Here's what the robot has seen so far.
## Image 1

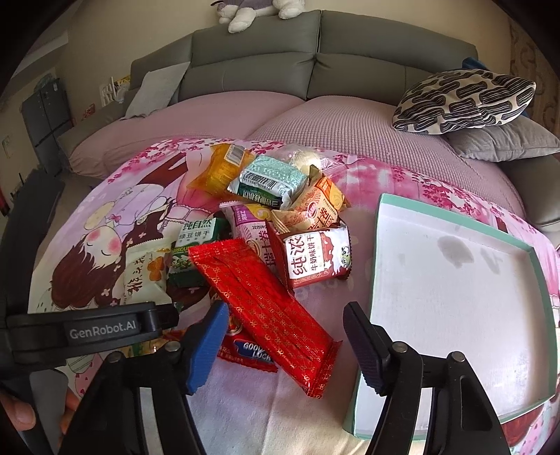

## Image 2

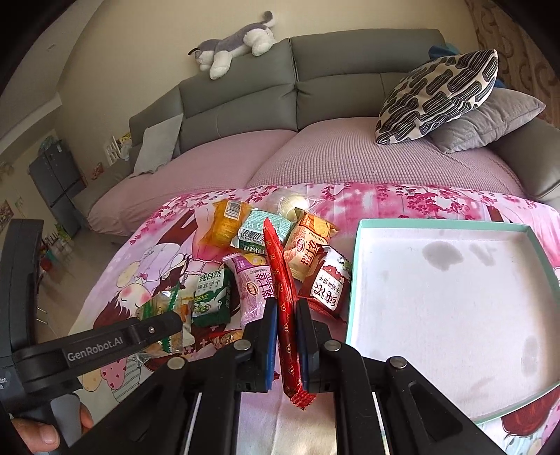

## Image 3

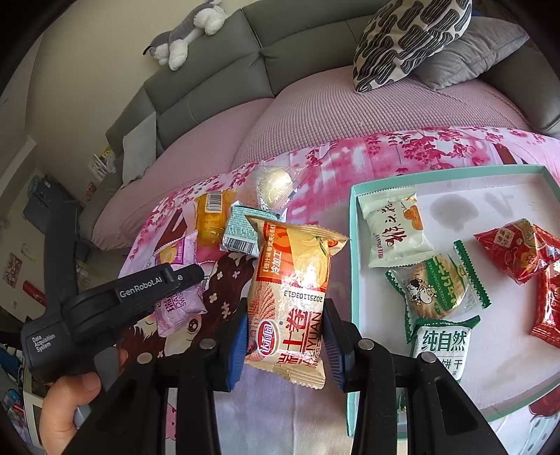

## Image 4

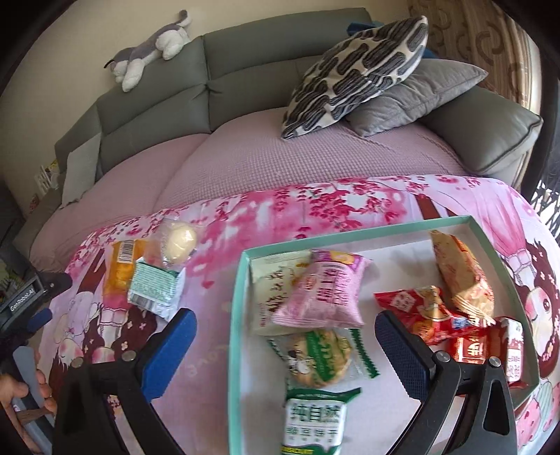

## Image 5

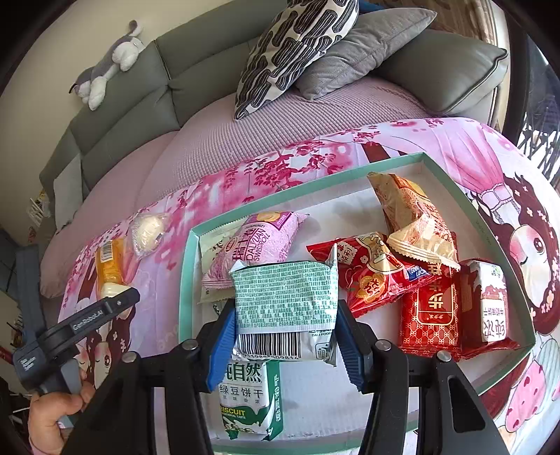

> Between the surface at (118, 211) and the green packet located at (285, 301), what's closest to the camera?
the green packet located at (285, 301)
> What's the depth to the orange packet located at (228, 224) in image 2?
31.4cm
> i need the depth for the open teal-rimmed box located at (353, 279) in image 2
20.1cm
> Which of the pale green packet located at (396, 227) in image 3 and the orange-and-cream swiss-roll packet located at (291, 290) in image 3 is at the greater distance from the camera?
the pale green packet
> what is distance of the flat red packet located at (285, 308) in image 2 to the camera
11.3cm
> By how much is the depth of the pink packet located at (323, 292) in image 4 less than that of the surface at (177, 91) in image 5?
50.7cm
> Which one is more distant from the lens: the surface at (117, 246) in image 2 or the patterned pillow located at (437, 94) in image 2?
the surface at (117, 246) in image 2
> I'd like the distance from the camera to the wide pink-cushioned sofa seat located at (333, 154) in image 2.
47.3cm
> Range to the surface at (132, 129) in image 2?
134.9cm
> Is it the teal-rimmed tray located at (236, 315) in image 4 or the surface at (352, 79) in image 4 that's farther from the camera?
the surface at (352, 79) in image 4
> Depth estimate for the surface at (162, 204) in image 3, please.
50.0cm
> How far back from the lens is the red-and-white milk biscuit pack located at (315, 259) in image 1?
16.3cm
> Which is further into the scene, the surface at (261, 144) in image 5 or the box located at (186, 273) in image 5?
the surface at (261, 144) in image 5
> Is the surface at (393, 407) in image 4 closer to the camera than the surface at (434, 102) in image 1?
yes
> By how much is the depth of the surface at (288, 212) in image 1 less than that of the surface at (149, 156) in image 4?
51.7cm
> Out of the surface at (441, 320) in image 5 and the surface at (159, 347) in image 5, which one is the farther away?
the surface at (159, 347) in image 5
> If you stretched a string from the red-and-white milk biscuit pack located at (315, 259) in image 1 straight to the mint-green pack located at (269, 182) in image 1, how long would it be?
9.3cm
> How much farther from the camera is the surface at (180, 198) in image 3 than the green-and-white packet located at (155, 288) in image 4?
24.3cm
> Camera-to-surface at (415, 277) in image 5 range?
13.0cm
